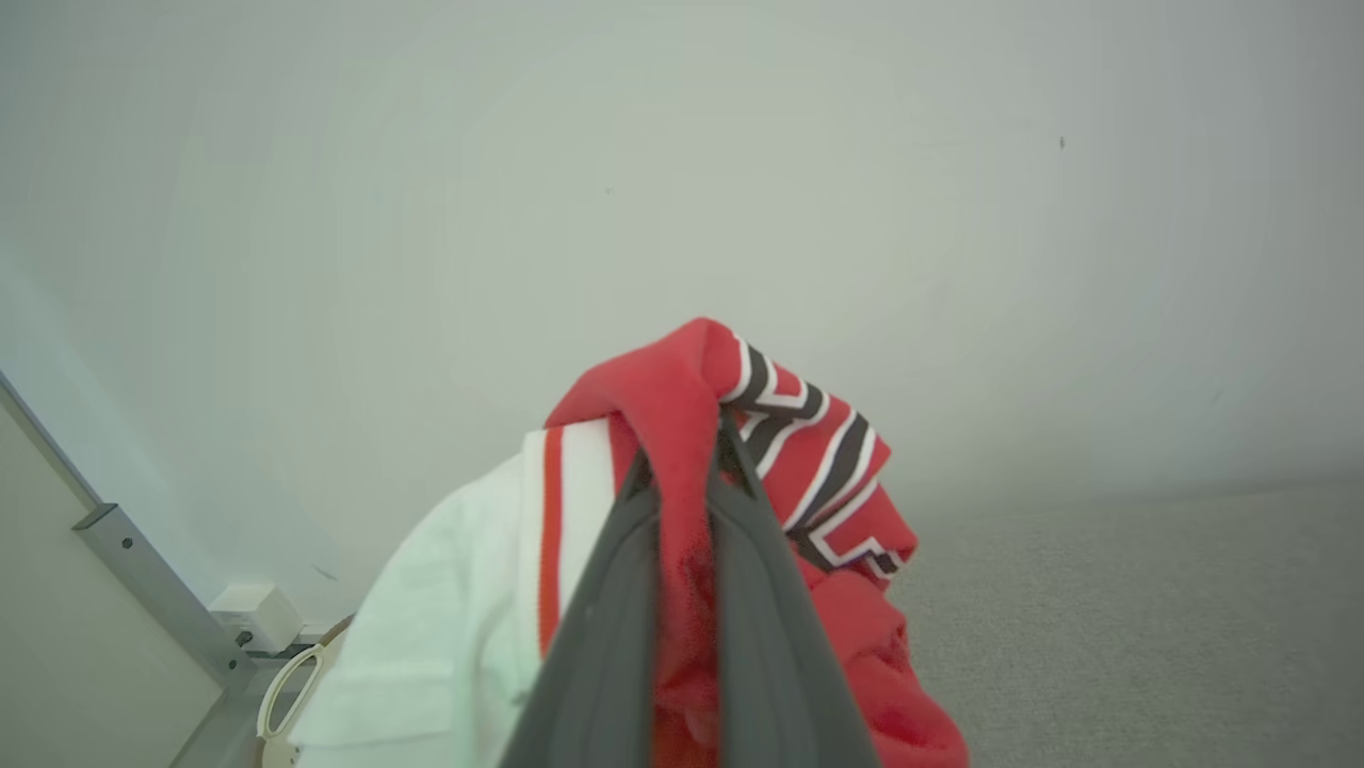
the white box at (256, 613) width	10.2 centimetres
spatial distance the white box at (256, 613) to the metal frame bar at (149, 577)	11.7 centimetres
